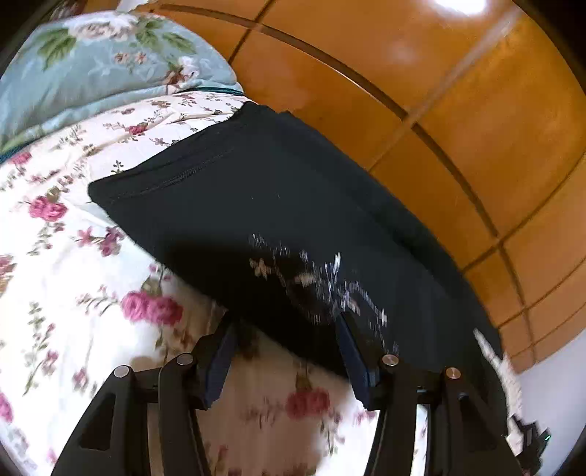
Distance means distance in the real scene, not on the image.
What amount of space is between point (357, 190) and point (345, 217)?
0.203ft

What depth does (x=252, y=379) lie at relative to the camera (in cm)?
9.9

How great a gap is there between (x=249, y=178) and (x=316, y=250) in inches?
3.15

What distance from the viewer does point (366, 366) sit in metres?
0.07

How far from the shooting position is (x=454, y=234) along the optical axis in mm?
437

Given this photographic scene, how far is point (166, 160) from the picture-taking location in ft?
0.47

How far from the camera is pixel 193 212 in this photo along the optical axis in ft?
0.43

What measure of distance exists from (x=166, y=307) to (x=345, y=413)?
122mm

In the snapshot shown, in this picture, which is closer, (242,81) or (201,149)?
(201,149)

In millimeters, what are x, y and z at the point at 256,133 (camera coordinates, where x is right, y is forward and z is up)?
(-35, 226, 135)

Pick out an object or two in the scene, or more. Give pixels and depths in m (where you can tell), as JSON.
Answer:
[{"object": "pale blue floral pillow", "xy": [91, 62]}, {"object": "glossy orange wooden panelling", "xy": [439, 110], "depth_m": 0.298}]

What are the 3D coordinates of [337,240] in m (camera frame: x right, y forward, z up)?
(0.044, 0.196, 0.012)

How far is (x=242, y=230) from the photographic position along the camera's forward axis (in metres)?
0.14

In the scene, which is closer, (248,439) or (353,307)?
(248,439)

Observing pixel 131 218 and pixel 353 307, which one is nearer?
pixel 131 218

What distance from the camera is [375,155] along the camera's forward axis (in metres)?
0.41

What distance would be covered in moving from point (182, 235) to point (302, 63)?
434 mm

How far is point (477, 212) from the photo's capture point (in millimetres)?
382
